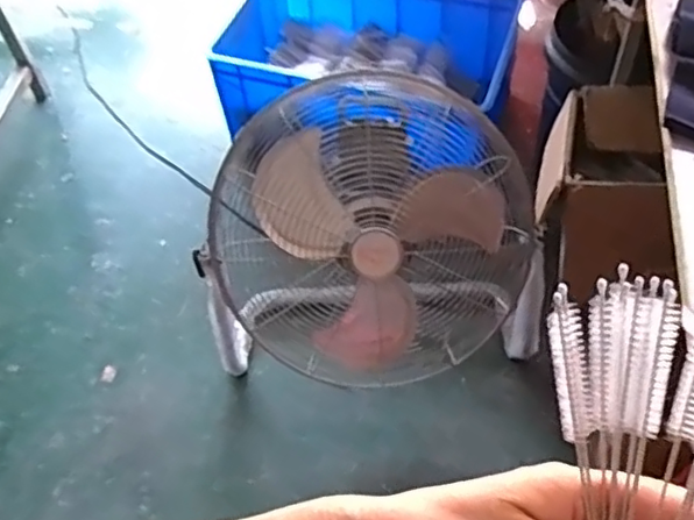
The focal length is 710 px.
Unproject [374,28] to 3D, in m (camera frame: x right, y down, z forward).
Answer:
(0.070, -0.494, 1.620)

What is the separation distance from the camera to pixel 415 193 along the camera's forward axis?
1049 mm

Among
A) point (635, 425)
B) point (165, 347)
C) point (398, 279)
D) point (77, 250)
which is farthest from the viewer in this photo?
point (77, 250)

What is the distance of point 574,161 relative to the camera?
111.1 cm

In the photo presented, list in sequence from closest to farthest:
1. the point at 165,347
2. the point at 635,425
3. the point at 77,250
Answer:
the point at 635,425, the point at 165,347, the point at 77,250

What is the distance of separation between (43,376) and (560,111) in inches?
49.30

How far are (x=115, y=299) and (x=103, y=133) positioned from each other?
370mm

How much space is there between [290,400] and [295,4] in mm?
846

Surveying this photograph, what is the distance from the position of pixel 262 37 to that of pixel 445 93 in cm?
64.7

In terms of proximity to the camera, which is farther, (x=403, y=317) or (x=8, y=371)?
(x=8, y=371)

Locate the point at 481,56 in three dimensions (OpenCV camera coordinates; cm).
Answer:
(30.1, -43.5, 158.6)

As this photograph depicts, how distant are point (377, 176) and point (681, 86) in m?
0.474

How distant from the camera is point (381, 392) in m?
1.189

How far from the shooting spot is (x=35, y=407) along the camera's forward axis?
1680 mm

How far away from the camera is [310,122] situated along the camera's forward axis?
41.32 inches

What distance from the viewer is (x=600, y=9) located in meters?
1.170

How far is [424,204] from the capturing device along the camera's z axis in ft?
3.476

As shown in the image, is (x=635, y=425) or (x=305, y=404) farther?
(x=305, y=404)

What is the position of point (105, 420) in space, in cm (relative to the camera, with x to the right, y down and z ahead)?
(-45.1, 31.1, 137.6)

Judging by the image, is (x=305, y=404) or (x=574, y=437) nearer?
(x=574, y=437)

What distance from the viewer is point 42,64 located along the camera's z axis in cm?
172.7

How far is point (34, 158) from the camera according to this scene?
1610 mm

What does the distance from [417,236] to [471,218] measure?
86 mm
